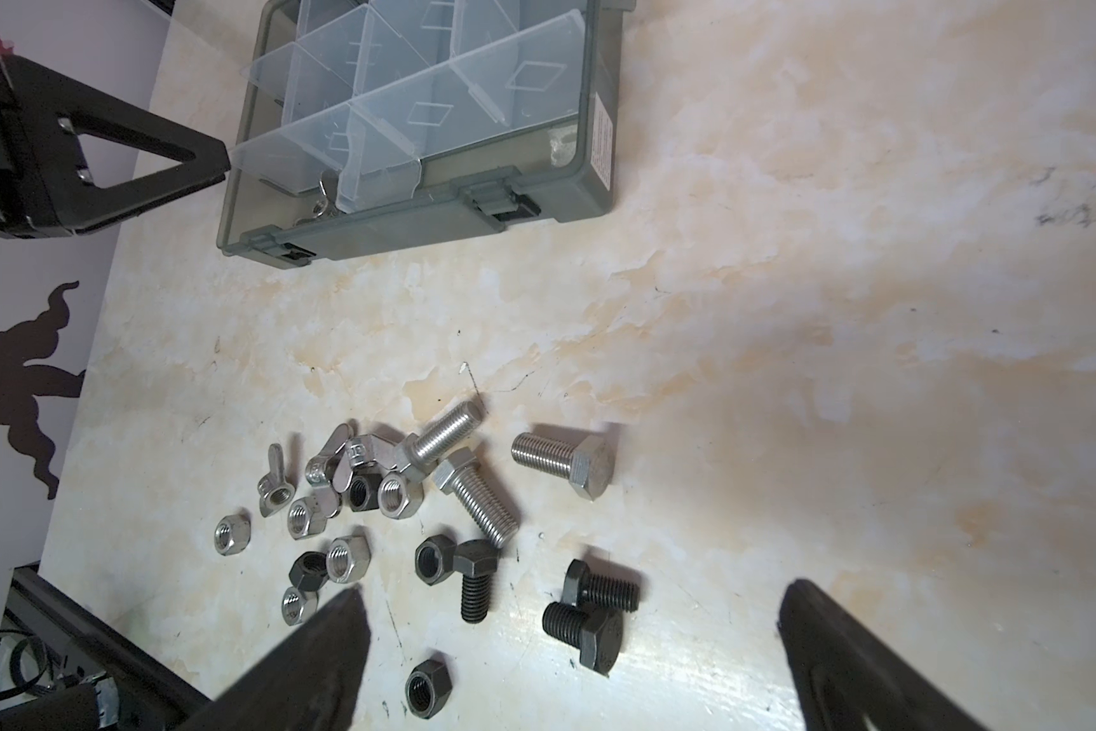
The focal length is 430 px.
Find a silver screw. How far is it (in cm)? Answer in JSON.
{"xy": [581, 462], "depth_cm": 18.9}
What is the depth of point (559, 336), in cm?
23.1
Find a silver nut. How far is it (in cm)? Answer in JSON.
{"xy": [233, 531], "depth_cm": 31.5}
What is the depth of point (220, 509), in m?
0.345
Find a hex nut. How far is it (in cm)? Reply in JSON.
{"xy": [428, 684], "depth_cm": 21.9}
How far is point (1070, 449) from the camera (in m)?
0.139
